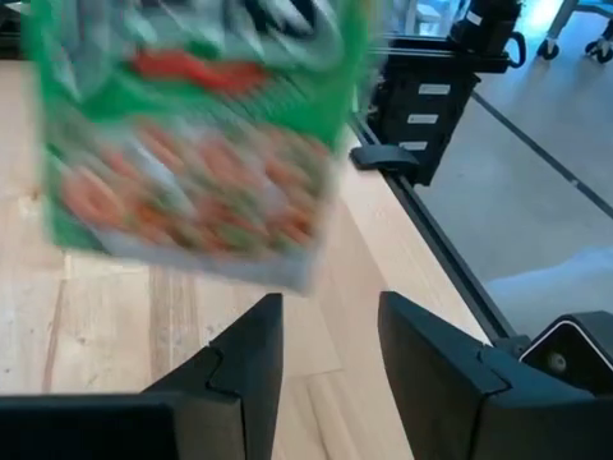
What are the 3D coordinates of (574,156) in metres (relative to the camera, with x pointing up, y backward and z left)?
(0.394, -2.267, -1.436)

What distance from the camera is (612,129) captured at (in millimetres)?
2614

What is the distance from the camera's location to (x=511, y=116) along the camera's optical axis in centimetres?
253.6

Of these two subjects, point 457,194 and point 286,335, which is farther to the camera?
point 457,194

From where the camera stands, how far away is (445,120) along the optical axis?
23.44 inches

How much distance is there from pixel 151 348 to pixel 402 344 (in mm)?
154

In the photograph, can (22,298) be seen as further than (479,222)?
No

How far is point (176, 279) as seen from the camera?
23.6 cm

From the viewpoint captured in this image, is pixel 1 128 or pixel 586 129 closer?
pixel 1 128

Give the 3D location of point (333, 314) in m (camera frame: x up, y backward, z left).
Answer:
(-0.048, -0.235, -0.015)

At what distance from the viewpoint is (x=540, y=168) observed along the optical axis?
84.16 inches

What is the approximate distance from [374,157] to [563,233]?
173.6cm

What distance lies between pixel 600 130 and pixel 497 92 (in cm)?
64.6

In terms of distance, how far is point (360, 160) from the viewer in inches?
13.72

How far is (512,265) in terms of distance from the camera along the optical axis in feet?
5.120

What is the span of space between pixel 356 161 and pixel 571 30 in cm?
418.5

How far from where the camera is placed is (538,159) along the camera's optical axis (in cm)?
220.5

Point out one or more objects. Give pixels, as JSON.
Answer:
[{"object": "blurred carton", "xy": [190, 141]}]
